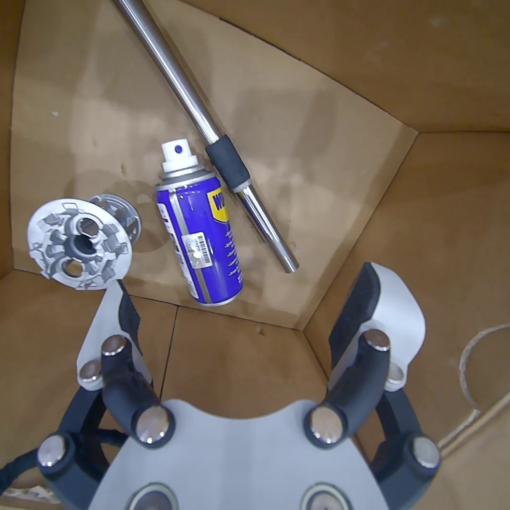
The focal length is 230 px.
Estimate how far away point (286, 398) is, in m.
0.19
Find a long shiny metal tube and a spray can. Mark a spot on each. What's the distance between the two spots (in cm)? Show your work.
Long shiny metal tube: at (181, 81), depth: about 14.1 cm
Spray can: at (200, 236), depth: about 16.1 cm
Difference across the image: about 9.8 cm
Depth difference = 16.1 - 14.1 = 2.0 cm
Distance = sqrt(difference across the image^2 + depth difference^2) = sqrt(9.8^2 + 2.0^2) = 10.0 cm
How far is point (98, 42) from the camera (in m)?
0.13
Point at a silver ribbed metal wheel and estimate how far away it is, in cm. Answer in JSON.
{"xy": [78, 242], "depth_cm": 13.7}
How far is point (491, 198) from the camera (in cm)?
13.1
